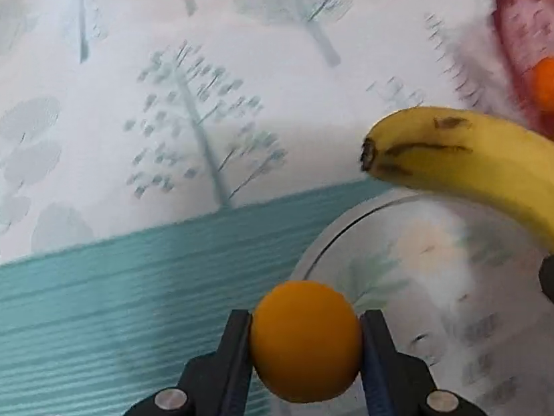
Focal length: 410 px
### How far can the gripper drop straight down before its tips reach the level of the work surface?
I'd estimate 54mm.

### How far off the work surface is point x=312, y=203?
Its height is 0mm.

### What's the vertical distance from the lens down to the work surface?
The camera is at 185mm.

